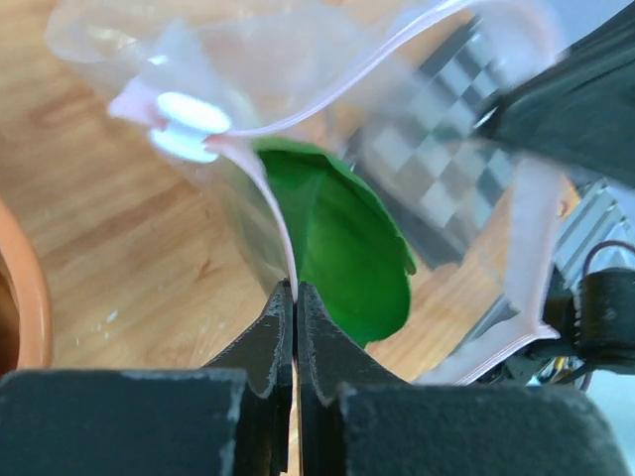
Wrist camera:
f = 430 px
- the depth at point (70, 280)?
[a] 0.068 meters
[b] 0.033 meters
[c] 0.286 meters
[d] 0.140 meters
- [c]
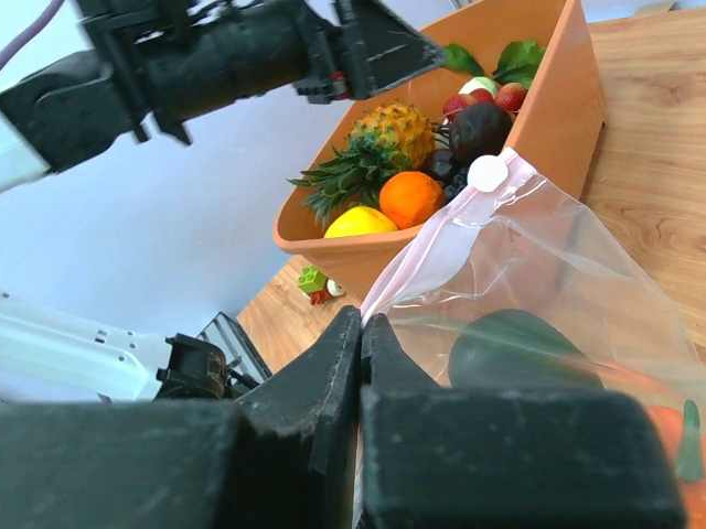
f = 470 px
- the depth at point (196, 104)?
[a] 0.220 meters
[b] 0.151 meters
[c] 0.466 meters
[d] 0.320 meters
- [d]
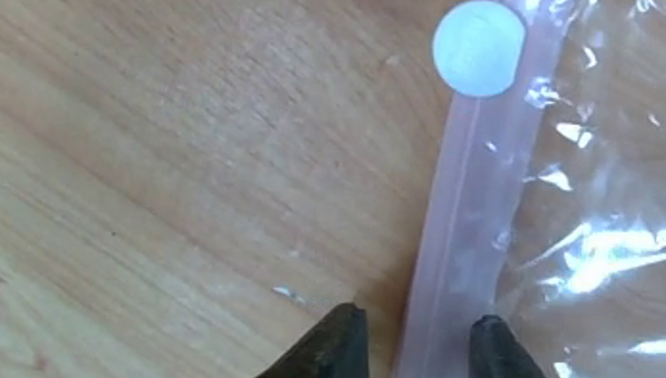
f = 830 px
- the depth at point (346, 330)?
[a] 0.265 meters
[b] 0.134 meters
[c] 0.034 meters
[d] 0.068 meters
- [b]
